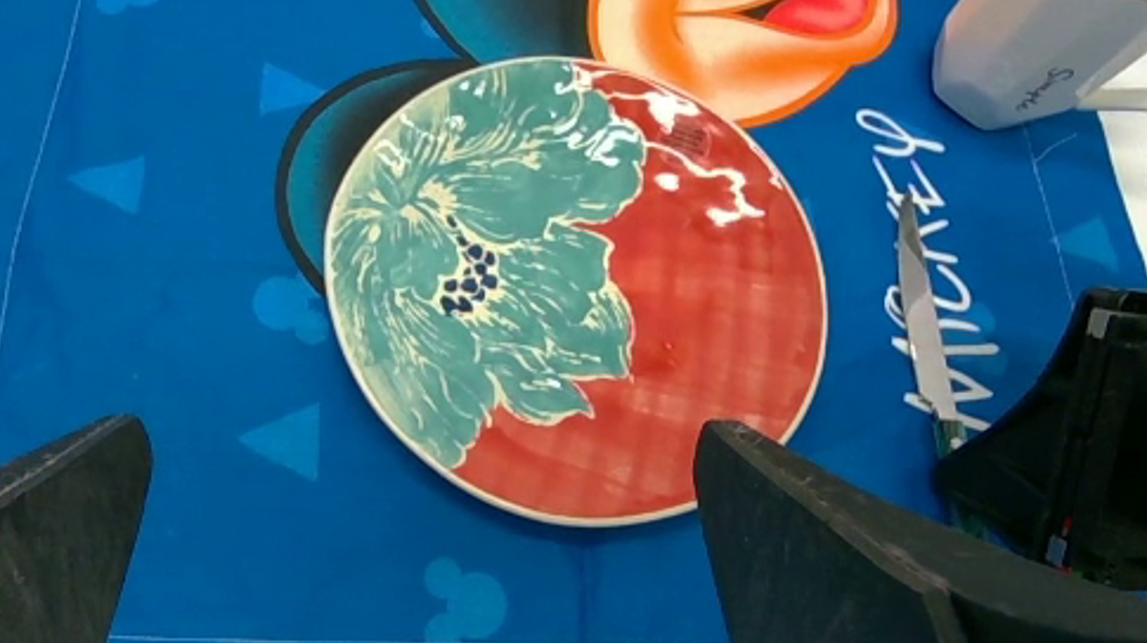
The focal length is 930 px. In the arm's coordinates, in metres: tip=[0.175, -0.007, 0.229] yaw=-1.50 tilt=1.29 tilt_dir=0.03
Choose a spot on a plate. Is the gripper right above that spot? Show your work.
Plate: pixel (573, 270)
Spot straight below the gripper: (373, 602)
Offset right in the picture ≈ 0.082 m
Offset up in the picture ≈ 0.142 m
Picture right, in the arm's axes = (cos(yaw), sin(yaw)) = (cos(-1.50), sin(-1.50)) = (0.071, -0.997)
Picture up, in the arm's axes = (-sin(yaw), cos(yaw)) = (0.997, 0.071)
Move = offset right * picture right + offset up * picture up = 0.082 * (0.071, -0.997) + 0.142 * (0.997, 0.071) = (0.147, -0.072) m
New position = tip + move = (0.175, -0.007) + (0.147, -0.072) = (0.322, -0.079) m
Distance to move = sqrt(0.147^2 + (-0.072)^2) = 0.164 m
Lined up (within 0.02 m)? 0.164 >= 0.02, so no
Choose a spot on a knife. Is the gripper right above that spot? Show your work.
Knife: pixel (925, 346)
Spot straight below the gripper: (373, 602)
Offset right in the picture ≈ 0.249 m
Offset up in the picture ≈ 0.117 m
Picture right, in the arm's axes = (cos(yaw), sin(yaw)) = (cos(-1.50), sin(-1.50)) = (0.071, -0.997)
Picture up, in the arm's axes = (-sin(yaw), cos(yaw)) = (0.997, 0.071)
Move = offset right * picture right + offset up * picture up = 0.249 * (0.071, -0.997) + 0.117 * (0.997, 0.071) = (0.134, -0.240) m
New position = tip + move = (0.175, -0.007) + (0.134, -0.240) = (0.309, -0.247) m
Distance to move = sqrt(0.134^2 + (-0.240)^2) = 0.275 m
Lined up (within 0.02 m)? 0.275 >= 0.02, so no
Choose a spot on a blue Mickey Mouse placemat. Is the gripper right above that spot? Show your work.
Blue Mickey Mouse placemat: pixel (195, 43)
Spot straight below the gripper: (373, 602)
Offset right in the picture ≈ -0.095 m
Offset up in the picture ≈ 0.255 m
Picture right, in the arm's axes = (cos(yaw), sin(yaw)) = (cos(-1.50), sin(-1.50)) = (0.071, -0.997)
Picture up, in the arm's axes = (-sin(yaw), cos(yaw)) = (0.997, 0.071)
Move = offset right * picture right + offset up * picture up = -0.095 * (0.071, -0.997) + 0.255 * (0.997, 0.071) = (0.247, 0.113) m
New position = tip + move = (0.175, -0.007) + (0.247, 0.113) = (0.422, 0.106) m
Distance to move = sqrt(0.247^2 + 0.113^2) = 0.272 m
Lined up (within 0.02 m)? 0.272 >= 0.02, so no
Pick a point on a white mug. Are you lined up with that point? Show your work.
White mug: pixel (1098, 8)
Spot straight below the gripper: (373, 602)
Offset right in the picture ≈ 0.292 m
Offset up in the picture ≈ 0.233 m
Picture right, in the arm's axes = (cos(yaw), sin(yaw)) = (cos(-1.50), sin(-1.50)) = (0.071, -0.997)
Picture up, in the arm's axes = (-sin(yaw), cos(yaw)) = (0.997, 0.071)
Move = offset right * picture right + offset up * picture up = 0.292 * (0.071, -0.997) + 0.233 * (0.997, 0.071) = (0.253, -0.275) m
New position = tip + move = (0.175, -0.007) + (0.253, -0.275) = (0.428, -0.282) m
Distance to move = sqrt(0.253^2 + (-0.275)^2) = 0.374 m
Lined up (within 0.02 m)? 0.374 >= 0.02, so no
